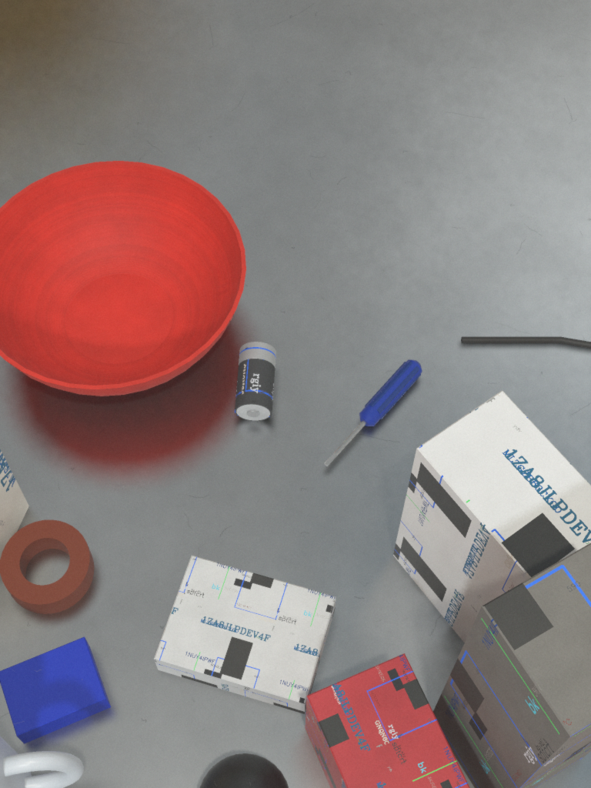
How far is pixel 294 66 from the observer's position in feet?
3.141

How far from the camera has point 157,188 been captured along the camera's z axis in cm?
82.9

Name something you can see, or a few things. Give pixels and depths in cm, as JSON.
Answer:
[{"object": "bowl", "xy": [115, 277], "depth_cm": 84.6}, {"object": "battery", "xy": [255, 381], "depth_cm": 77.8}]

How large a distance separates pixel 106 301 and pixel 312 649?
30.9 centimetres

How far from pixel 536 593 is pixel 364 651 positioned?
0.741ft

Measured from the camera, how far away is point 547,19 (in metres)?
0.986

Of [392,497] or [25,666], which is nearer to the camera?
[25,666]

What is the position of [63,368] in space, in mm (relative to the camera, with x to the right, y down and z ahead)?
(-164, -18, 797)

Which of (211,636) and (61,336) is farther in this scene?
(61,336)

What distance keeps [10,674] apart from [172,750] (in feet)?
0.356

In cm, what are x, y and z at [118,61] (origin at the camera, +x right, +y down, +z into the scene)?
(-15.0, -28.2, 95.9)

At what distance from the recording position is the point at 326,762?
0.643 meters

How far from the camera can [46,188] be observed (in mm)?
816

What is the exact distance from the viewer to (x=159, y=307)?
2.734ft

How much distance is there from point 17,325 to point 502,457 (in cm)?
37.7

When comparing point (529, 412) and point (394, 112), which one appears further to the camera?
point (394, 112)

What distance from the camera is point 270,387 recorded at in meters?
0.782

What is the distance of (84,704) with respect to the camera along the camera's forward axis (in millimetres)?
673
